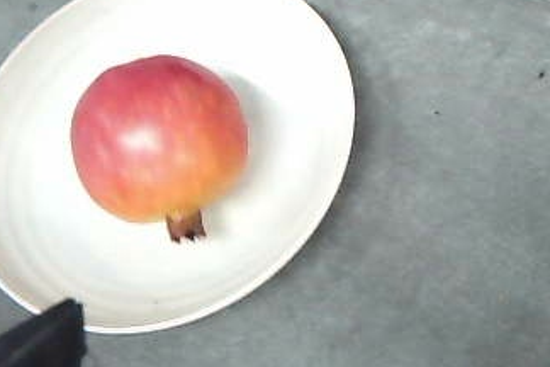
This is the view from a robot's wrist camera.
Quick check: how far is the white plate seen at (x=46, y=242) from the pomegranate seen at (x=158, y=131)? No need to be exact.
Approximately 0.10 meters.
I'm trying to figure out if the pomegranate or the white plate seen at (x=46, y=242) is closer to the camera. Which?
Should be the pomegranate.
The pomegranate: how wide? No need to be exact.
Around 0.08 meters, I'd say.
